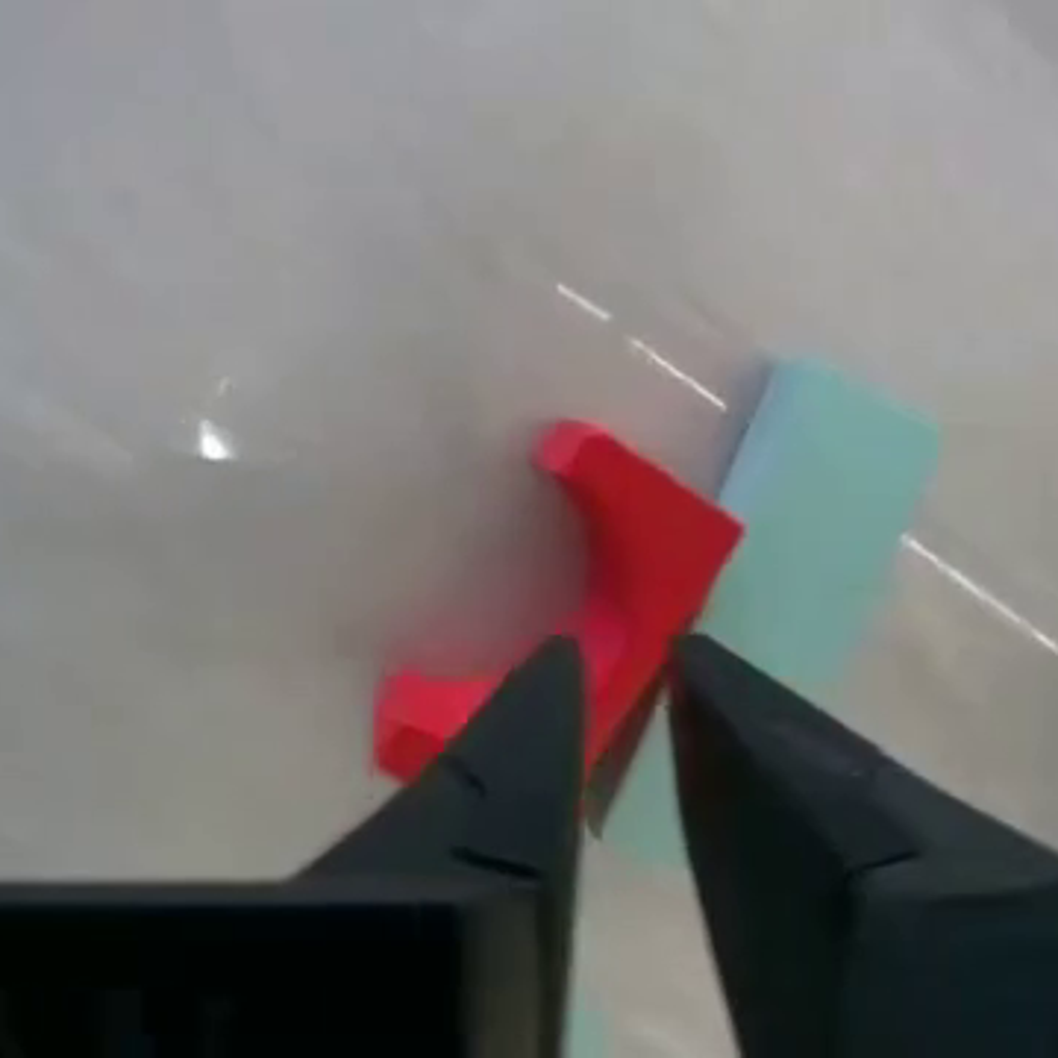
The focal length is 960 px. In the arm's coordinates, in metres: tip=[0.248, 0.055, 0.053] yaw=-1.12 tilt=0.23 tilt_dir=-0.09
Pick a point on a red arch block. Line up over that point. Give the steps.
Red arch block: pixel (662, 533)
Spot straight below the gripper: (570, 564)
Offset right in the image ≈ 0.012 m
Offset up in the image ≈ 0.010 m
Image right, in the arm's axes = (cos(yaw), sin(yaw)) = (cos(-1.12), sin(-1.12)) = (0.436, -0.900)
Image up, in the arm's axes = (-sin(yaw), cos(yaw)) = (0.900, 0.436)
Move = offset right * image right + offset up * image up = 0.012 * (0.436, -0.900) + 0.010 * (0.900, 0.436) = (0.014, -0.006) m
Goal = tip + move = (0.248, 0.055) + (0.014, -0.006) = (0.262, 0.049) m
Distance to move = sqrt(0.014^2 + (-0.006)^2) = 0.015 m
Lined up before the move (within 0.02 m)? 0.015 < 0.02, so yes
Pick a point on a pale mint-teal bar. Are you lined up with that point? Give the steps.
Pale mint-teal bar: pixel (833, 465)
Spot straight below the gripper: (570, 564)
Offset right in the image ≈ 0.048 m
Offset up in the image ≈ 0.018 m
Image right, in the arm's axes = (cos(yaw), sin(yaw)) = (cos(-1.12), sin(-1.12)) = (0.436, -0.900)
Image up, in the arm's axes = (-sin(yaw), cos(yaw)) = (0.900, 0.436)
Move = offset right * image right + offset up * image up = 0.048 * (0.436, -0.900) + 0.018 * (0.900, 0.436) = (0.037, -0.035) m
Goal = tip + move = (0.248, 0.055) + (0.037, -0.035) = (0.285, 0.020) m
Distance to move = sqrt(0.037^2 + (-0.035)^2) = 0.051 m
Lined up (within 0.02 m)? 0.051 >= 0.02, so no
